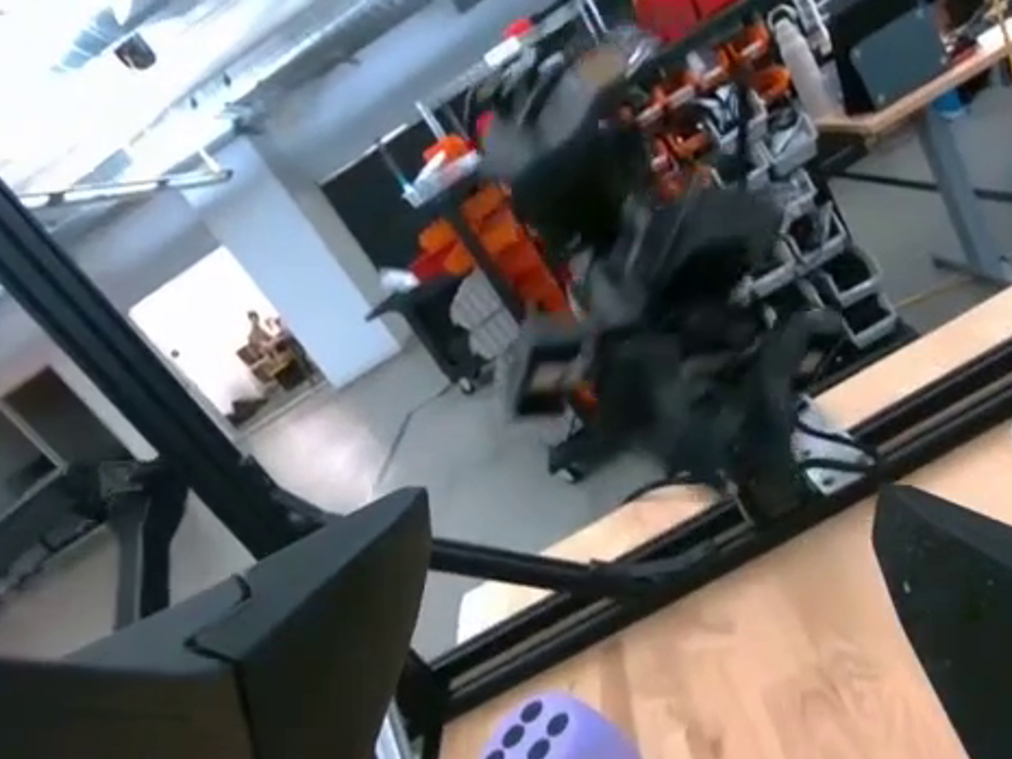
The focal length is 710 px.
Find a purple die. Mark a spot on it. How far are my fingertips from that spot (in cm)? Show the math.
Where the fingertips would meet: at (652, 512), depth ~ 10.9 cm
Purple die: at (553, 744), depth ~ 42.2 cm
Forward = object depth - fingertip depth = 42.2 - 10.9 = 31.3 cm
Right of the fingertips ~ -2.8 cm
Down from the fingertips ~ 19.3 cm
Total distance = sqrt(forward**2 + right**2 + down**2) = sqrt(31.3**2 + (-2.8)**2 + 19.3**2) = 36.9 cm
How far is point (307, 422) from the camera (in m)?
5.094
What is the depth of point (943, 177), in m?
2.253
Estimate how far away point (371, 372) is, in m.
5.123
